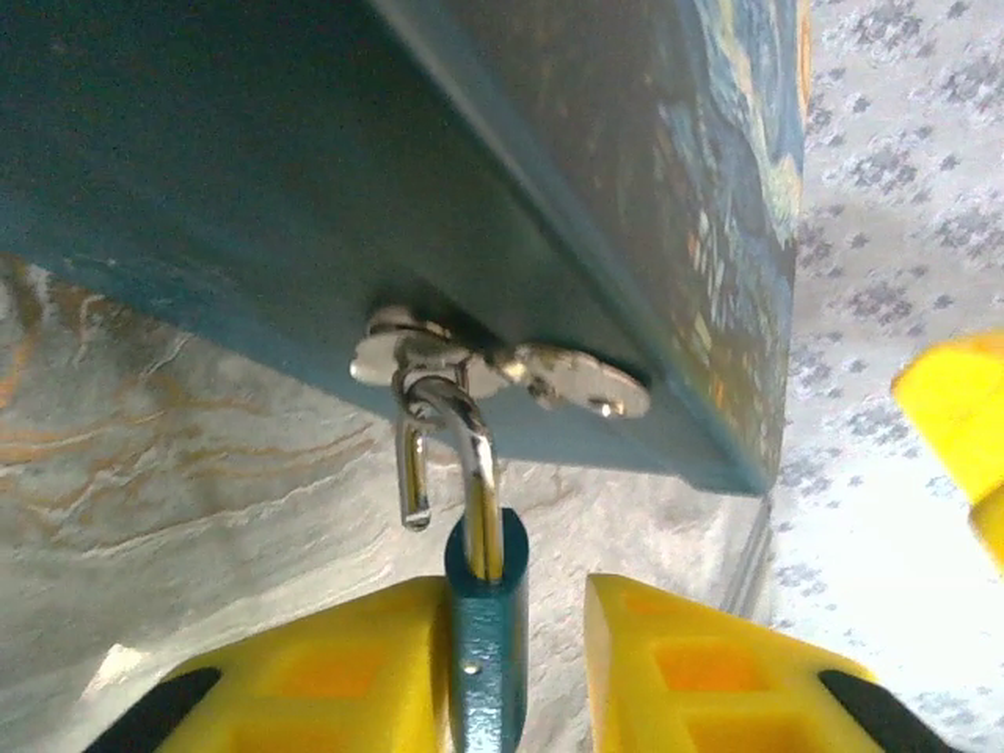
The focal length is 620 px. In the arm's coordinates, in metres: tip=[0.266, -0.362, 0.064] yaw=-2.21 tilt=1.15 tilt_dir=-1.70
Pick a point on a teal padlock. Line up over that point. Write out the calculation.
Teal padlock: pixel (485, 636)
Spot straight below the gripper: (291, 561)
Offset right in the picture: about -0.021 m (measured parallel to the ground, though from here the point appears right of the landing spot)
Offset up in the picture: about 0.005 m (measured parallel to the ground, though from here the point appears below the landing spot)
Picture right, in the arm's axes = (cos(yaw), sin(yaw)) = (cos(-2.21), sin(-2.21)) = (-0.597, -0.803)
Picture up, in the arm's axes = (-sin(yaw), cos(yaw)) = (0.803, -0.597)
Move = offset right * picture right + offset up * picture up = -0.021 * (-0.597, -0.803) + 0.005 * (0.803, -0.597) = (0.017, 0.014) m
Goal = tip + move = (0.266, -0.362) + (0.017, 0.014) = (0.283, -0.348) m
Distance to move = sqrt(0.017^2 + 0.014^2) = 0.022 m
Lined up before the move (within 0.02 m)? 0.022 >= 0.02, so no
